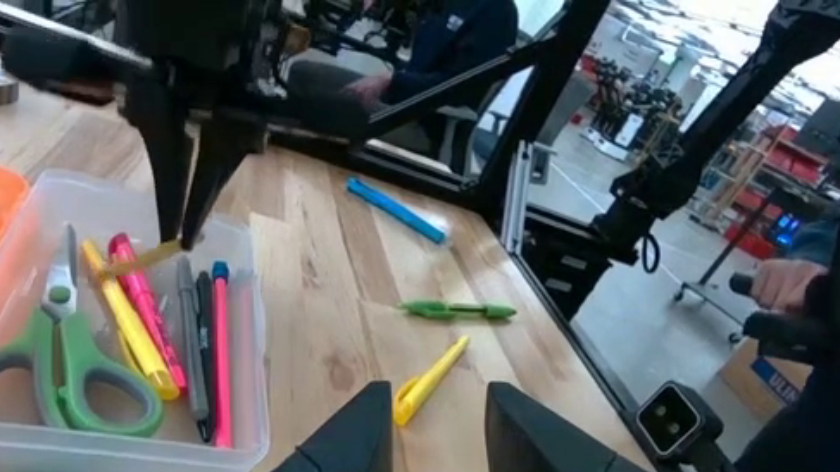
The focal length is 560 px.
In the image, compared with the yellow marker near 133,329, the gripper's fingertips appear lower.
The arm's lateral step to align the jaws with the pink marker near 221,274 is 5.1in to the left.
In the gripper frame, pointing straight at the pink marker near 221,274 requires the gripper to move down.
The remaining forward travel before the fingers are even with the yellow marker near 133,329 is 7.1in.
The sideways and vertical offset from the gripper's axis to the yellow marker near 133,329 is 5.9in to the left and 2.1in down.
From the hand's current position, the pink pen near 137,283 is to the left.
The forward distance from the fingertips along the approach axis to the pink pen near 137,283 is 8.7in.
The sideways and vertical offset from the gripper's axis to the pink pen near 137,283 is 6.5in to the left and 1.6in down.
